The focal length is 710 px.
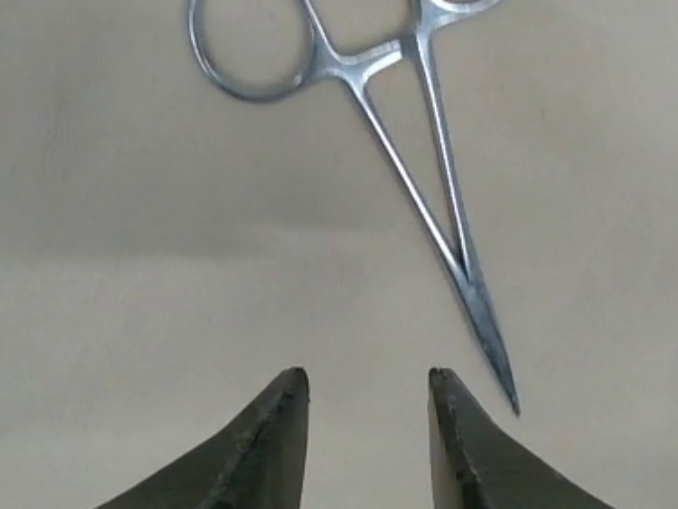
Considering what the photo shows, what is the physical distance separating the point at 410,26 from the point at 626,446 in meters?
0.172

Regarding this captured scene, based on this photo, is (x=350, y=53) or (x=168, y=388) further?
(x=168, y=388)

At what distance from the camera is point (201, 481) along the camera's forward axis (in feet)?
0.295

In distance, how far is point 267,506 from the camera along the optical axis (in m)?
0.092

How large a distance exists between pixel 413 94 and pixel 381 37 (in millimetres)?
16

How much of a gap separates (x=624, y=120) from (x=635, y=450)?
130 millimetres

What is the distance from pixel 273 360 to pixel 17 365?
64 millimetres

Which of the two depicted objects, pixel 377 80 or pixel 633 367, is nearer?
pixel 377 80

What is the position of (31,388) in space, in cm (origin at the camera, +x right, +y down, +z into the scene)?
(-7.9, 3.5, 18.9)

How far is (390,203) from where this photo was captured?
7.10 inches

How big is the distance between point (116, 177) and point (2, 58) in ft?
0.107

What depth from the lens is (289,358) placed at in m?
0.199

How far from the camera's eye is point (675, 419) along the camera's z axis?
242 mm

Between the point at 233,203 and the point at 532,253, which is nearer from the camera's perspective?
the point at 233,203

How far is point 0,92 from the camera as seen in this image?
0.501 ft

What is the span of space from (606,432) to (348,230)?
0.127 metres

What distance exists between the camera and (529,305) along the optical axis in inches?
8.05

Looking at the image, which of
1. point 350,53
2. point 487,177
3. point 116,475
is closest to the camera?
point 350,53

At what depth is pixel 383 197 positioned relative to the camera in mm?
179

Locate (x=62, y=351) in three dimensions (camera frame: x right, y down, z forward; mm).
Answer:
(-70, 25, 186)

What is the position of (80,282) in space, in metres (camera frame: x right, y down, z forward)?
(-0.062, 0.007, 0.177)

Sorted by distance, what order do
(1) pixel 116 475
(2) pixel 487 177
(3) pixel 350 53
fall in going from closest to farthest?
1. (3) pixel 350 53
2. (2) pixel 487 177
3. (1) pixel 116 475

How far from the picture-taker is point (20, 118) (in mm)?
156
